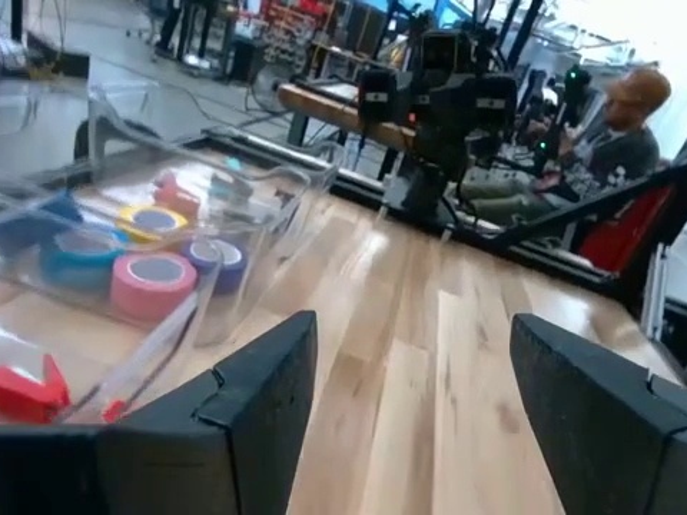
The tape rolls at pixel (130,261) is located 32.4 cm from the end effector's fingertips.
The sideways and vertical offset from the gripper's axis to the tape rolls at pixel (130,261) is 20.3 cm to the left and 6.8 cm down.
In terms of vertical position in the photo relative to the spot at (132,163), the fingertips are further down.
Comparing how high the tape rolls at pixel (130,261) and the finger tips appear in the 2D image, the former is higher.
